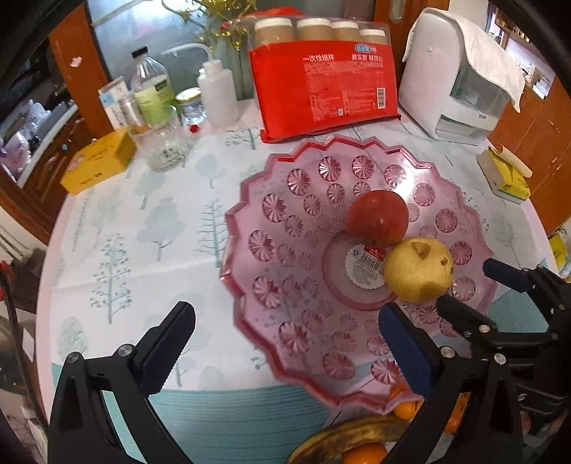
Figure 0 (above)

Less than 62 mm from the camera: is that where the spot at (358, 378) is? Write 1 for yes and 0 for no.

0

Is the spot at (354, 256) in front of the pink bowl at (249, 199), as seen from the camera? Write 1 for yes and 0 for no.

0

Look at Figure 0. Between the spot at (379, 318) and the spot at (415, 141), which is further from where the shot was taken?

the spot at (415, 141)

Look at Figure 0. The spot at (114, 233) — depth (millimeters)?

around 258 mm

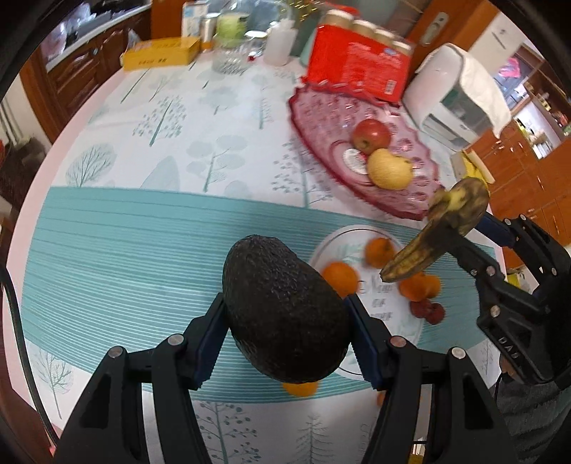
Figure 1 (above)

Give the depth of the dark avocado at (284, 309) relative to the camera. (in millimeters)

around 85 mm

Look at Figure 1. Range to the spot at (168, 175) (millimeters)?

around 243 mm

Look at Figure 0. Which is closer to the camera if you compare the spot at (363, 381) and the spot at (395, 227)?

the spot at (363, 381)

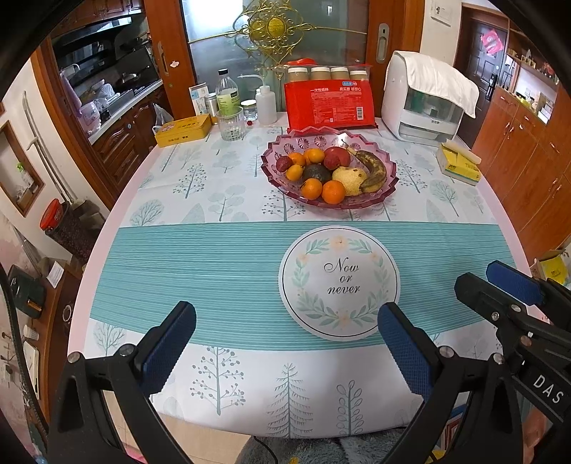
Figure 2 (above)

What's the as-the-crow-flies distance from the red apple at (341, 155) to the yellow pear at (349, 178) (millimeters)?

around 75 mm

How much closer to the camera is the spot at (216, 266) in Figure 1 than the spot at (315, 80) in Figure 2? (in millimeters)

256 mm

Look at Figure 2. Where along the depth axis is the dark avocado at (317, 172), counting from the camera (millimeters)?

around 407 mm

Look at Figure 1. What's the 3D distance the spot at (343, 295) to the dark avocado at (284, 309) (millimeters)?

around 148 mm

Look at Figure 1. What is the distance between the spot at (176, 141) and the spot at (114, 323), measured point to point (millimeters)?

around 251 mm

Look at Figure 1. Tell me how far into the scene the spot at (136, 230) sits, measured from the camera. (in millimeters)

around 211 mm

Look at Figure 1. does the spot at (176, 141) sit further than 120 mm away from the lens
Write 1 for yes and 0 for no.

1

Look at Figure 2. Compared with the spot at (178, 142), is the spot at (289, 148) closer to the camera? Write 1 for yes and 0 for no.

1

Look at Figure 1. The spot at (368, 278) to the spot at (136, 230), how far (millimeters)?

around 289 mm

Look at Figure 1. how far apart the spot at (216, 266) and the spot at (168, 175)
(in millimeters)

around 135 mm

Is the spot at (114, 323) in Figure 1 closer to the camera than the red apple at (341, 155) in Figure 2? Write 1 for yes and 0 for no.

1

